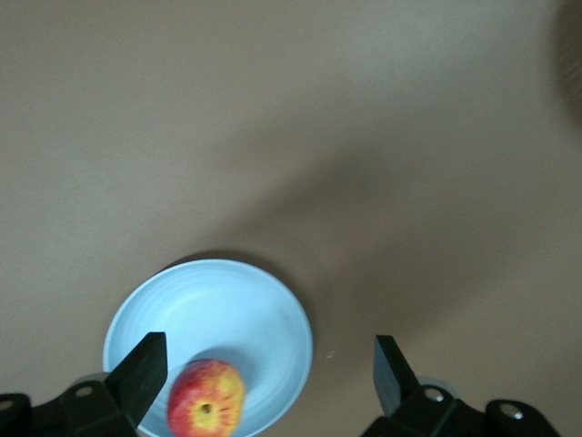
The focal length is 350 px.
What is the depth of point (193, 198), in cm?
34.5
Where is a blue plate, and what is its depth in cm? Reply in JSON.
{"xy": [219, 309], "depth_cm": 36.1}
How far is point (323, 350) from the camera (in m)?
0.39
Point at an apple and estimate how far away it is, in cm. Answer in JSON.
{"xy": [206, 393], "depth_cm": 31.4}
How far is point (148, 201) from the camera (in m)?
0.34
